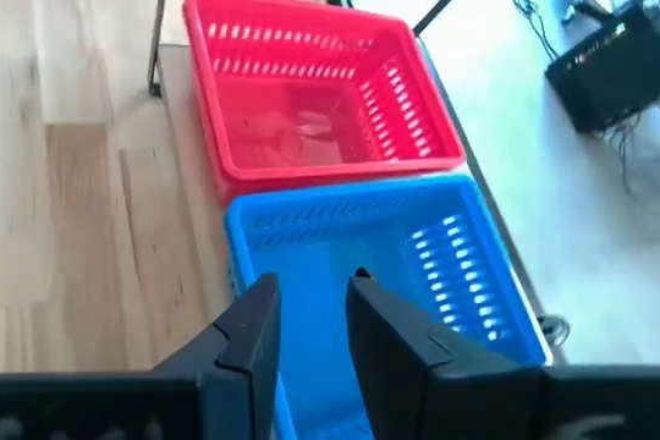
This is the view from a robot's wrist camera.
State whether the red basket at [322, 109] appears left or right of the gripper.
right
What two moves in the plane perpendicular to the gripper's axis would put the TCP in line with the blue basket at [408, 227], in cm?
right: 8.3 centimeters / down: 4.9 centimeters
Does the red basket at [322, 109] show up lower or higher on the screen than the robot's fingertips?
higher
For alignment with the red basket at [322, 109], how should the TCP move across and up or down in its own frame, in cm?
right: 2.2 centimeters / up: 3.0 centimeters
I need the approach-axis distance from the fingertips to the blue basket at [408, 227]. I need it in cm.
about 16.9 centimeters
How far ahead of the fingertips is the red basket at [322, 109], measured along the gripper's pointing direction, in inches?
about 8.3 inches
